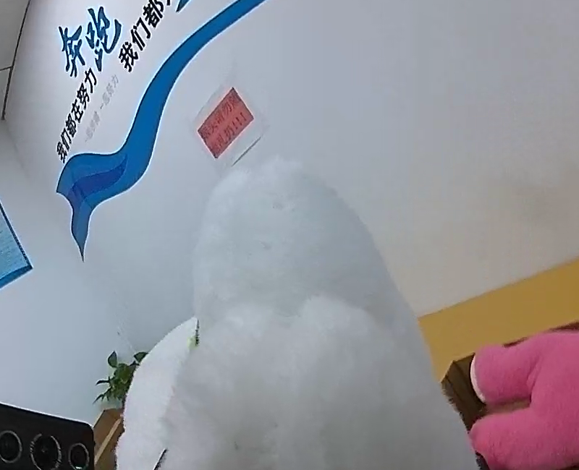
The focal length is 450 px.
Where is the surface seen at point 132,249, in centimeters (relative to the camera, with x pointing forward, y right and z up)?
(186.2, -68.5, -4.9)

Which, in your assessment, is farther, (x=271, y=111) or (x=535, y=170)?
(x=271, y=111)

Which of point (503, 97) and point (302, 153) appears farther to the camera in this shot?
point (302, 153)

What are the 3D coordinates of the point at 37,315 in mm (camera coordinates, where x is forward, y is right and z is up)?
(2124, -1375, -393)

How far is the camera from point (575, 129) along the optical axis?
2.272 ft

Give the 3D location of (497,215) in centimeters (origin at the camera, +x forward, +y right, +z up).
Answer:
(85.7, 42.9, 4.9)

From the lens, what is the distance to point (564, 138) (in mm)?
711

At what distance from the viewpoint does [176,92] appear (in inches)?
53.40

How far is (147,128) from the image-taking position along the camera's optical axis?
1505 mm

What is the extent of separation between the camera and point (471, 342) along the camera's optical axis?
771mm

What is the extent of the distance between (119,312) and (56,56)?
1.337m

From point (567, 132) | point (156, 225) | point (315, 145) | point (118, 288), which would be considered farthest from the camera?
point (118, 288)

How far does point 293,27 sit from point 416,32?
0.319 meters

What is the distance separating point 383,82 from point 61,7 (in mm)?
1591

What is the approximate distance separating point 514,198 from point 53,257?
2318mm

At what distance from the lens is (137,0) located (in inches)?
52.41

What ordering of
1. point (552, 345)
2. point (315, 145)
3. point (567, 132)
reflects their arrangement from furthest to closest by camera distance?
point (315, 145) > point (567, 132) > point (552, 345)

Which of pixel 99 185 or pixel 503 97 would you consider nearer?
pixel 503 97

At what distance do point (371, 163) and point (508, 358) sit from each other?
66.3 cm

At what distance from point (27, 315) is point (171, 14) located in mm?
1735

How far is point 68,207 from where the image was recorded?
216.5cm

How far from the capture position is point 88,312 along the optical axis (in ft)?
7.468

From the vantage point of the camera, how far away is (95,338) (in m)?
2.244
